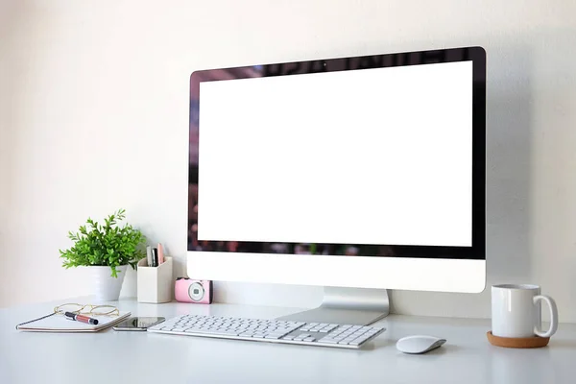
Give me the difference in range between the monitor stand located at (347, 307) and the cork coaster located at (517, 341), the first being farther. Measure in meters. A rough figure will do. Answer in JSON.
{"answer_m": 0.3}

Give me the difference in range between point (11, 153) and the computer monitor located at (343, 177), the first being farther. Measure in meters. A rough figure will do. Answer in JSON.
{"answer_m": 0.6}

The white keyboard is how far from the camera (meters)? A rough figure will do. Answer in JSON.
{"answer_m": 1.7}

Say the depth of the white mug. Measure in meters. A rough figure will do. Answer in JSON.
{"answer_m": 1.7}

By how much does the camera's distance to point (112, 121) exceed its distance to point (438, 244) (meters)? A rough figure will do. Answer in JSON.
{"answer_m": 0.5}

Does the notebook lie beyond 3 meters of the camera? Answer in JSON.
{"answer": false}

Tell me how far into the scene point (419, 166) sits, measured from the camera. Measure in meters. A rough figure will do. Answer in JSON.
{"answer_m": 1.8}

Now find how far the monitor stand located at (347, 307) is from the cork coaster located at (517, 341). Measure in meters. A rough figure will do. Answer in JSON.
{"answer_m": 0.4}

